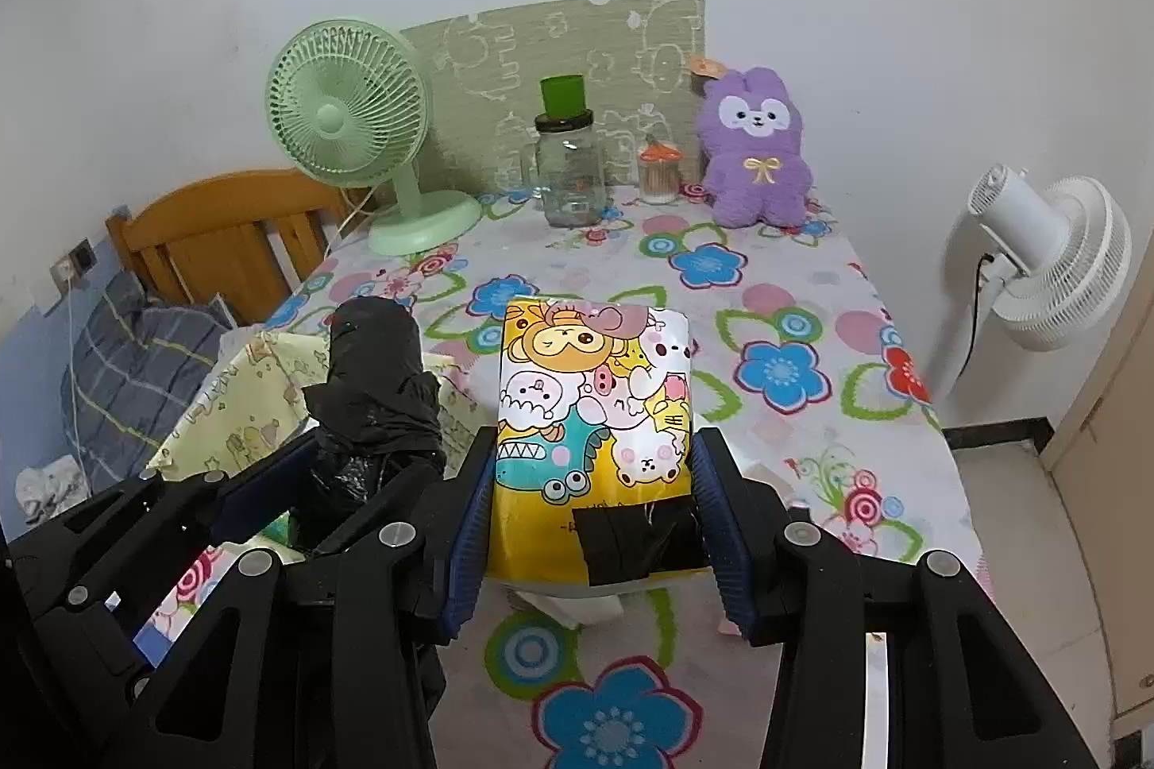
[INFO] nearest pick (the purple plush bunny, the cartoon-print tissue pack): cartoon-print tissue pack
[INFO] width of the cartoon-print tissue pack (centimeters): 4
